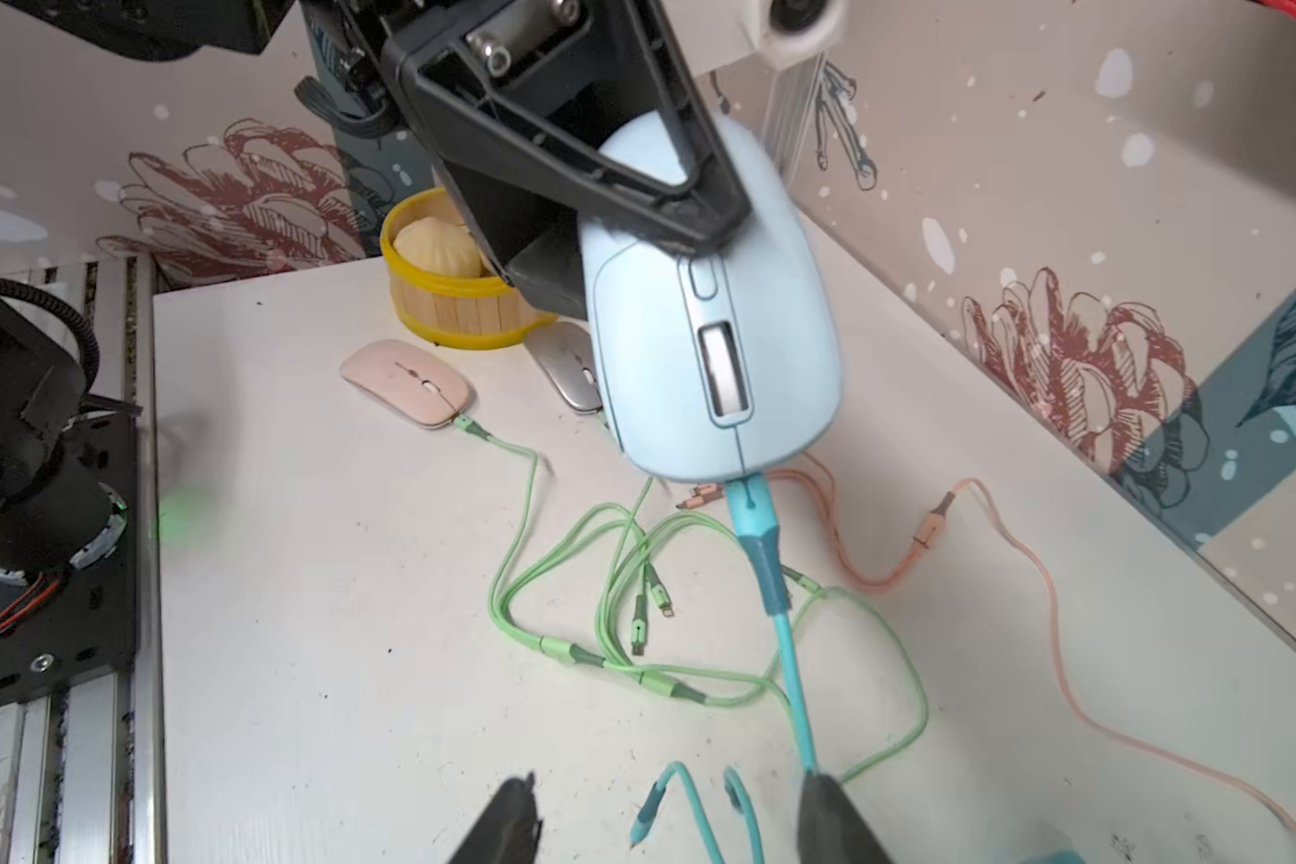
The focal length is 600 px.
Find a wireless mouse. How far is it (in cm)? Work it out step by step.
Position in the image: (711, 331)
Endpoints: (592, 337), (817, 270)
Size in the image = √((817 − 592)² + (337 − 270)²) = 235 px
Actual size ≈ 5.5 cm
Depth = focal length × actual size ÷ size in the image = 600 × 5.5 ÷ 235 = 14.0 cm
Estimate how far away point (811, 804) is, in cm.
9.0
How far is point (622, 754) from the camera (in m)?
0.349
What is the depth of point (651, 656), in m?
0.388
